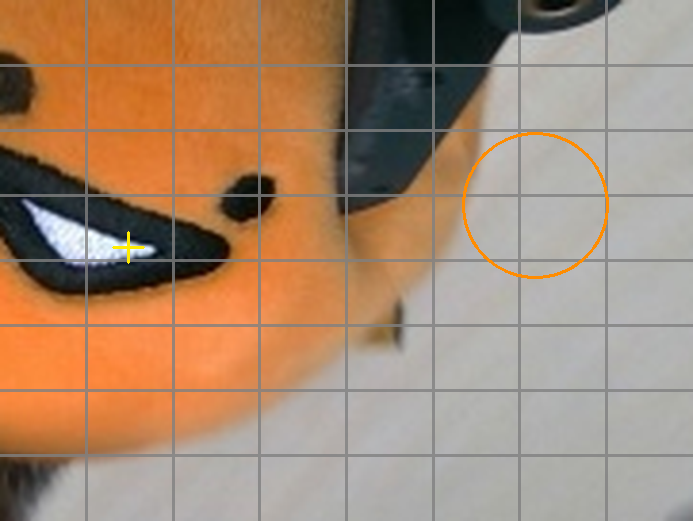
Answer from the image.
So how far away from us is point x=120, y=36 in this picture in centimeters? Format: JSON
{"result_cm": 7.7}
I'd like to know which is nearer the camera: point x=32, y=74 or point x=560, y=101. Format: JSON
{"result": "point x=32, y=74"}
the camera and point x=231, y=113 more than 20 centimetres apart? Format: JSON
{"result": false}
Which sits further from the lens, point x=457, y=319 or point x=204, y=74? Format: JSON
{"result": "point x=457, y=319"}
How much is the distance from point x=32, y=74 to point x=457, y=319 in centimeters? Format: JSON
{"result_cm": 21.4}
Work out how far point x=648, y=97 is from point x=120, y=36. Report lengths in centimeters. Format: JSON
{"result_cm": 17.2}
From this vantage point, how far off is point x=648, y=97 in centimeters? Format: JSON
{"result_cm": 21.9}
